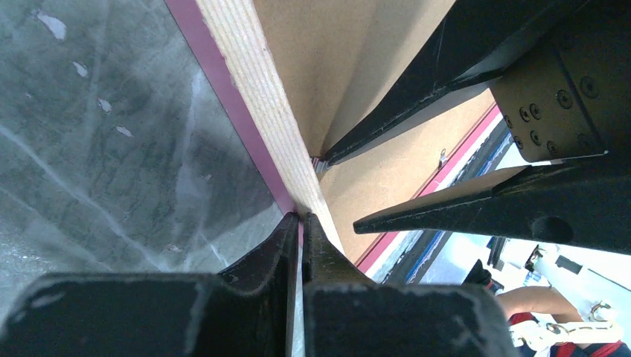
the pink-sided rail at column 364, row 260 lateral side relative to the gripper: right
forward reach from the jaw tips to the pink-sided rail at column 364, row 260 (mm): 25
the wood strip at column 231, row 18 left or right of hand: left
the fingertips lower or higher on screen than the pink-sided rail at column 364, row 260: higher
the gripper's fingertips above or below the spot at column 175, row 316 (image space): above
